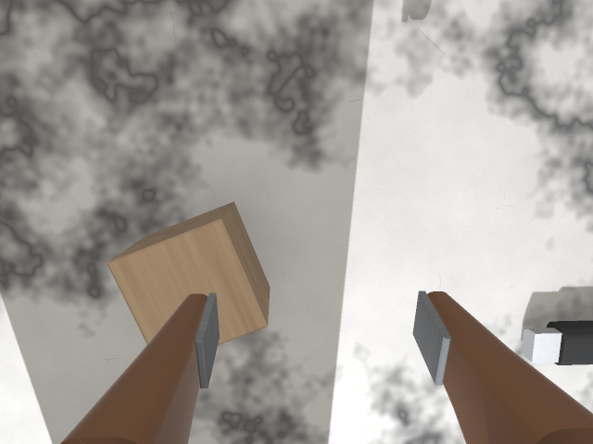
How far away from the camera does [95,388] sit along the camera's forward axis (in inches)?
8.59

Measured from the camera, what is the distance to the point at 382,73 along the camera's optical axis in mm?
194

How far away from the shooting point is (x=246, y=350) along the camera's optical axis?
218 millimetres

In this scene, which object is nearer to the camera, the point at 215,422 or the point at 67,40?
the point at 67,40

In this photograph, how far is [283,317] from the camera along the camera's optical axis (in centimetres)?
21.5

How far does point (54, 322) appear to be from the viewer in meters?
0.21

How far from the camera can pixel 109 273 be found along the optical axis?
207mm

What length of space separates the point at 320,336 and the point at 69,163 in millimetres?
150

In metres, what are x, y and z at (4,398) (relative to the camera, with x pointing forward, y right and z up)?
(0.217, -0.153, -0.092)

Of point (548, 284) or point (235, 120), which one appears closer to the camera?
point (235, 120)

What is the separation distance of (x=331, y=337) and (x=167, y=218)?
104 millimetres

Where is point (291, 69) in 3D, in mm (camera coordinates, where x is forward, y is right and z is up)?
(192, -2, 71)

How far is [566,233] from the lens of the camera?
213 millimetres

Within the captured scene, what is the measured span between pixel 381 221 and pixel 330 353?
75 millimetres

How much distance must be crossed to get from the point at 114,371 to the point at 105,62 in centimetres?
15.4

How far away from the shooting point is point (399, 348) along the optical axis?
0.22 metres
